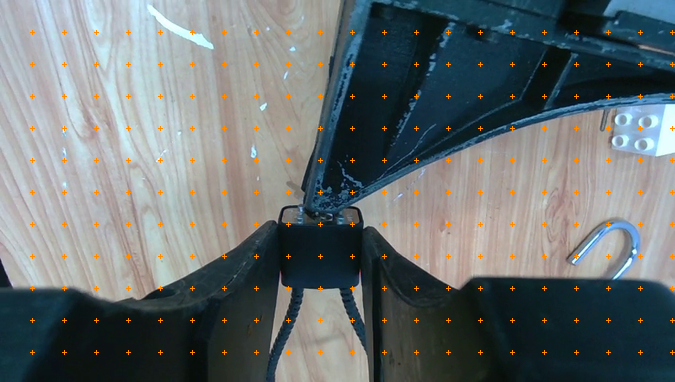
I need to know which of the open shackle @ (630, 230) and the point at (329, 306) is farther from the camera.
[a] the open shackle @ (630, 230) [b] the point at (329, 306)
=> [a]
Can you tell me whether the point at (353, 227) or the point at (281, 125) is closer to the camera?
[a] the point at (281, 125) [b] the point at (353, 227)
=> [b]
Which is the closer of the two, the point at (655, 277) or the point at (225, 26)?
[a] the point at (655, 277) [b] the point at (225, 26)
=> [b]
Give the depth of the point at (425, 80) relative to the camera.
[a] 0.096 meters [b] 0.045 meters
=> [a]
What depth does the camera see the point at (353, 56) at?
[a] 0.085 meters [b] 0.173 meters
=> [a]
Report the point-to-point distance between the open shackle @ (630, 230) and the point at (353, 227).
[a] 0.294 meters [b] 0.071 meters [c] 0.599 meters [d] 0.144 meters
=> [a]
